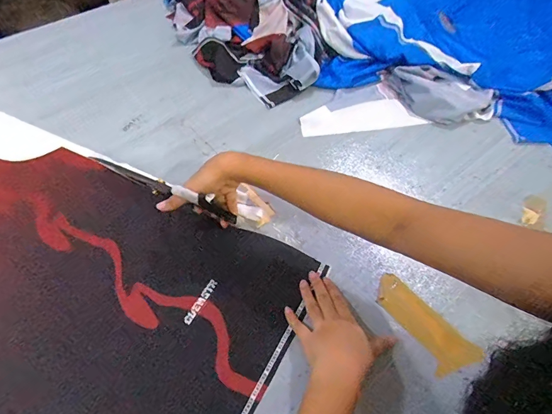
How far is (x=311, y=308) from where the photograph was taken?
447 mm

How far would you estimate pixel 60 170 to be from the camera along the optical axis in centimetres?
64.5

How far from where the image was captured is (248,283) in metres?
0.491

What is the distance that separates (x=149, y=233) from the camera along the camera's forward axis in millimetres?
548

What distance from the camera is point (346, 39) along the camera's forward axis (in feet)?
2.497

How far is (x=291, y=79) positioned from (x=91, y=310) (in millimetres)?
550

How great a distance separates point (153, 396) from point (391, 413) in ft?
0.909

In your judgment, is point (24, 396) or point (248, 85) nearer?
point (24, 396)

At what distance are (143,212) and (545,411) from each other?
1.771ft

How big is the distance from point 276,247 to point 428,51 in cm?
55.0

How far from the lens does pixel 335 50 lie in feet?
2.550

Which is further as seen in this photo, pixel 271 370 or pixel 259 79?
pixel 259 79

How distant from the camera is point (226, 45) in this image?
31.28 inches

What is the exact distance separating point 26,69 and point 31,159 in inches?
21.07

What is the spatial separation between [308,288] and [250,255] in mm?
96

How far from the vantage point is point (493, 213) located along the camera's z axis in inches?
21.87

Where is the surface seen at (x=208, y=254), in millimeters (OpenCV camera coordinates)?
(-97, 69, 523)

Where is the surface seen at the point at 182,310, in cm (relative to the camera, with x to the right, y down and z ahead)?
(-12.4, 13.7, 47.8)

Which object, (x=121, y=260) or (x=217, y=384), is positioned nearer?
(x=217, y=384)

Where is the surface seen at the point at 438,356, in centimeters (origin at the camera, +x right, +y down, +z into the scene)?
(19.7, 18.1, 42.2)

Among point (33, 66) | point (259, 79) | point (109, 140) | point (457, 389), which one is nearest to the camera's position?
point (457, 389)

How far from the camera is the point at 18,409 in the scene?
428 millimetres

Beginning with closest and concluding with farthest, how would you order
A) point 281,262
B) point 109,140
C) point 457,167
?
point 281,262 → point 457,167 → point 109,140
